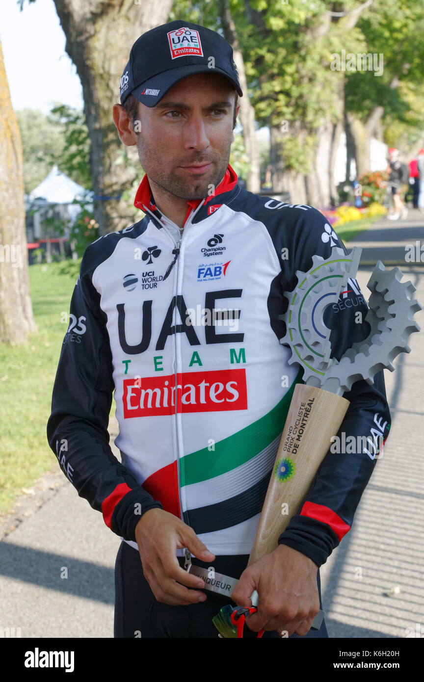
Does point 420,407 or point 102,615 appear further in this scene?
point 420,407

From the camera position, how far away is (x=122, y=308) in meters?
2.10

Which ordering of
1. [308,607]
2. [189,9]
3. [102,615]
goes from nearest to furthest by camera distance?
1. [308,607]
2. [102,615]
3. [189,9]

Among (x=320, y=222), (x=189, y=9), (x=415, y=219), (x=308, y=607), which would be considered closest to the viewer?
(x=308, y=607)

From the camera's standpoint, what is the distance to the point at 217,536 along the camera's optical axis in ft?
6.40

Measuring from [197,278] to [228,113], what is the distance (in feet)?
1.65

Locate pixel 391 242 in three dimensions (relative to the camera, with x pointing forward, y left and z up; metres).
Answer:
(18.89, -4.86, 2.66)

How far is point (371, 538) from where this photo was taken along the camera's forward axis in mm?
4523

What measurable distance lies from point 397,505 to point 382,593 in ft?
3.55

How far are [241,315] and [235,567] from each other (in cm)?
70

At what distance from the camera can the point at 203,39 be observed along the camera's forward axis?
2018 mm

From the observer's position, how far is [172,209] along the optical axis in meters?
2.20

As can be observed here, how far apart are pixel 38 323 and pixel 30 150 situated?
2557 inches

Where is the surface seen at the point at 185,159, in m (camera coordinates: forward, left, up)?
(2.03, 0.08, 0.53)

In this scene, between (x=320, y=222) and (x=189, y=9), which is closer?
(x=320, y=222)

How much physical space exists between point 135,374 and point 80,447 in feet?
0.87

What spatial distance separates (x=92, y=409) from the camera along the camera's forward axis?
83.1 inches

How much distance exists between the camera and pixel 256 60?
26469 millimetres

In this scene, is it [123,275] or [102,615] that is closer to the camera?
[123,275]

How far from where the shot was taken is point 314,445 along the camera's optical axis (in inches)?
70.6

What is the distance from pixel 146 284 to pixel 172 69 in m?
0.62

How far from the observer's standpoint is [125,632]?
6.91ft

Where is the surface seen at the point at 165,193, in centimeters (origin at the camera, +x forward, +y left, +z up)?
(219, 15, 46)
